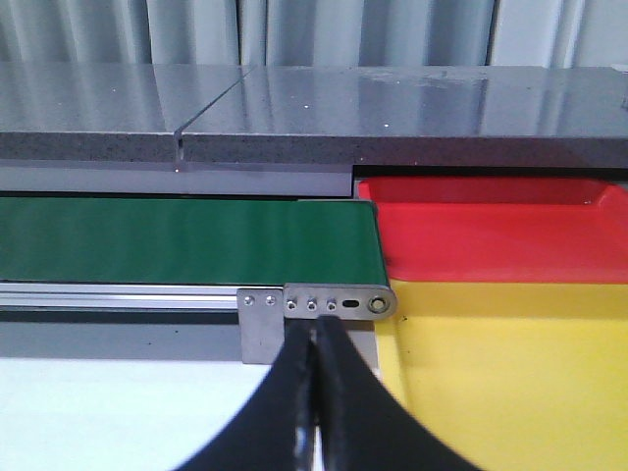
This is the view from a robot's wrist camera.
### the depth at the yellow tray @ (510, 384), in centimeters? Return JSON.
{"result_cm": 34.8}

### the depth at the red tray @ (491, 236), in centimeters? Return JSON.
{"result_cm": 54.9}

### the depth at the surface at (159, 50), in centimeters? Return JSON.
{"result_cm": 117.3}

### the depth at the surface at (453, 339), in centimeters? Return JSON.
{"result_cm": 39.1}

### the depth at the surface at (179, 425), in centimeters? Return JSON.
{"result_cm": 32.3}

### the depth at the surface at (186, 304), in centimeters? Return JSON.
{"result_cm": 35.0}

